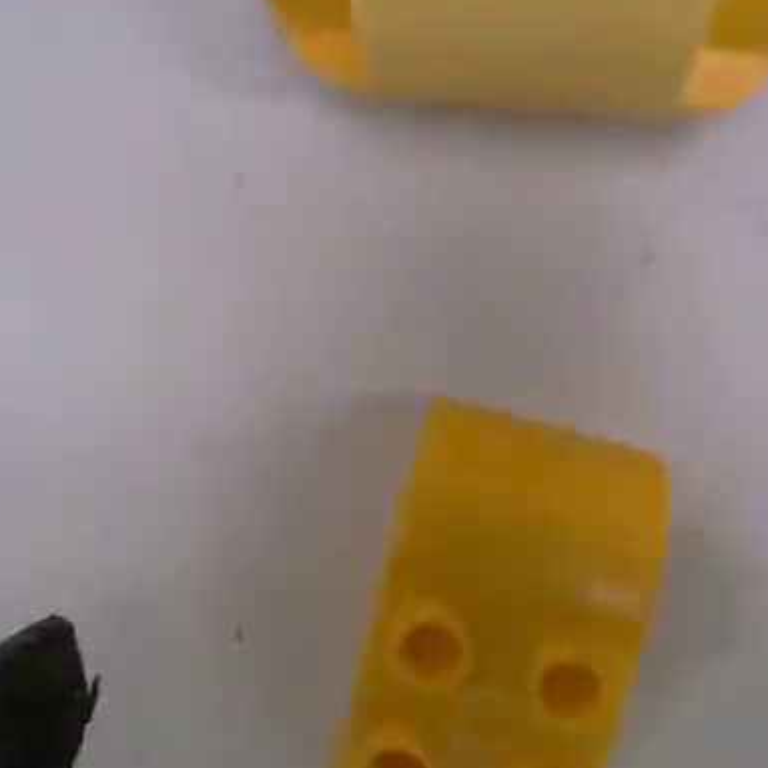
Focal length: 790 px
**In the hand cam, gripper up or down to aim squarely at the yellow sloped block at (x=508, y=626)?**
up

